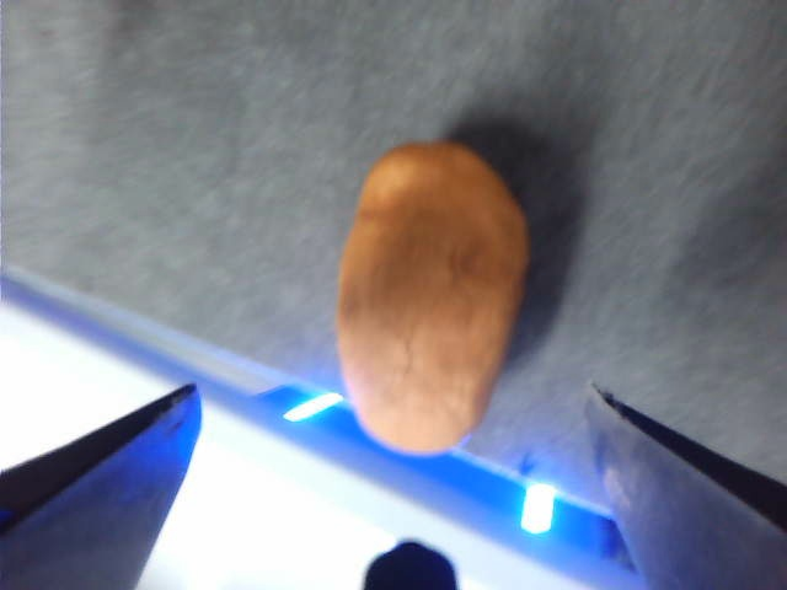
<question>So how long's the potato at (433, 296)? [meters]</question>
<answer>0.092</answer>
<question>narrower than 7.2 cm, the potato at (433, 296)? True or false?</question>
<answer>True.</answer>
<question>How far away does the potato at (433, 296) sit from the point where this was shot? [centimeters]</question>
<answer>15.4</answer>
